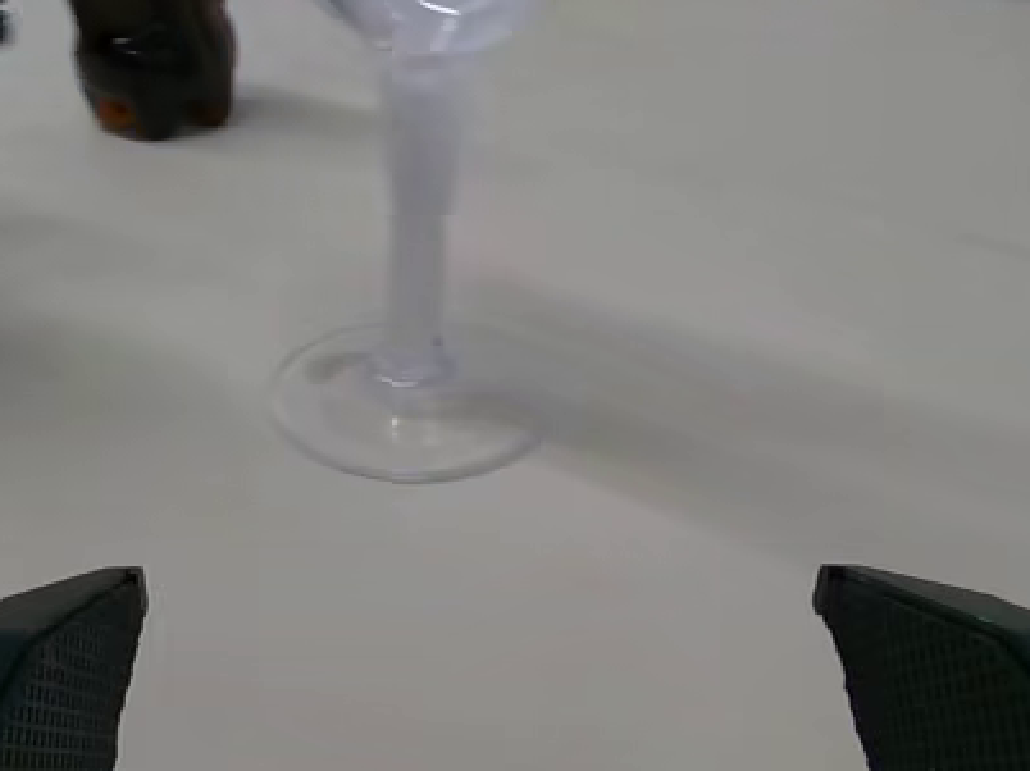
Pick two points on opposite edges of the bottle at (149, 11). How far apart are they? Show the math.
Real size ≈ 5.3 cm
Edge pixels: (75, 15), (223, 8)
Apparent size = √((223 − 75)² + (15 − 8)²) = 148 px
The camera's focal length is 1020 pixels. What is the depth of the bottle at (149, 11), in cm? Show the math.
Distance = focal length × real size ÷ apparent size = 1020 × 5.3 ÷ 148 = 36.5 cm
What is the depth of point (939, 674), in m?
0.08
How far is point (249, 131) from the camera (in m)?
0.42
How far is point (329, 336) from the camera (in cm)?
28.4
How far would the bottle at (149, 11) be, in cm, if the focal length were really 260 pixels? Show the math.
Distance = focal length × real size ÷ apparent size = 260 × 5.3 ÷ 148 = 9.3 cm
